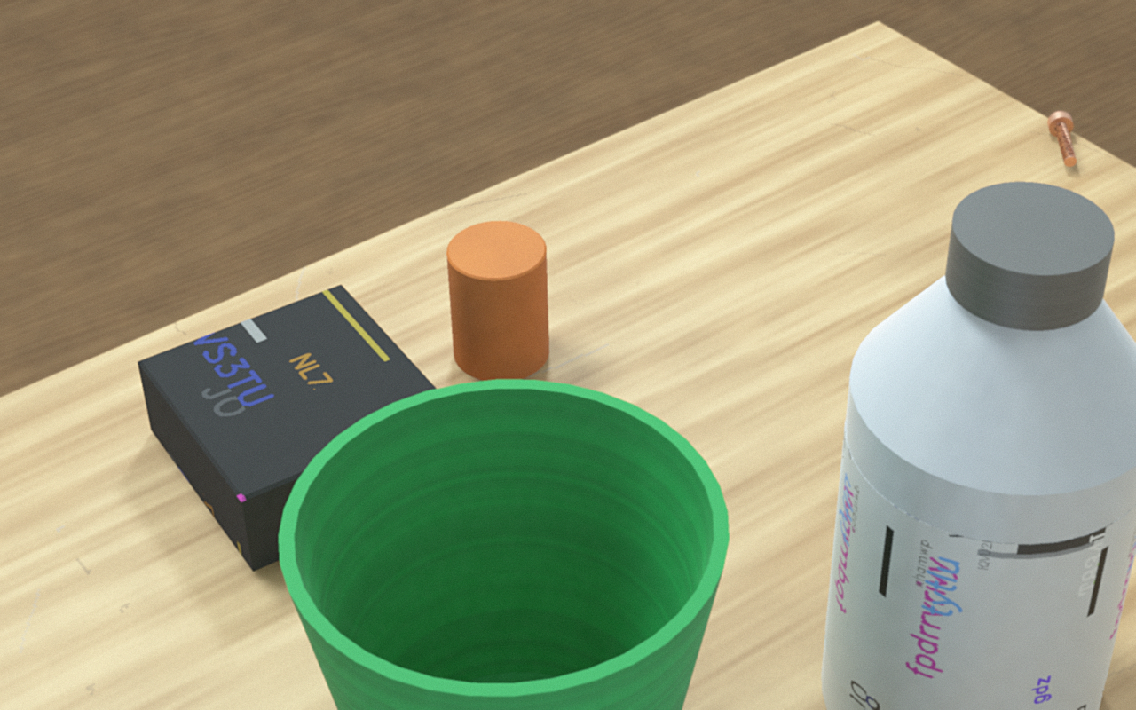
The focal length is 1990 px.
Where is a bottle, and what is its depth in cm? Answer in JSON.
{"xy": [989, 474], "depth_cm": 37.4}
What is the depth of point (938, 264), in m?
0.579
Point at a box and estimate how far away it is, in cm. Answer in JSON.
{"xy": [270, 406], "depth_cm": 49.7}
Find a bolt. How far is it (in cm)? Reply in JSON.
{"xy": [1062, 132], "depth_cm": 62.2}
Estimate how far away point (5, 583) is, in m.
0.486
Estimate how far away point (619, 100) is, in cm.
237.0
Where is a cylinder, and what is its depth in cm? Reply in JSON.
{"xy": [499, 300], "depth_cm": 52.3}
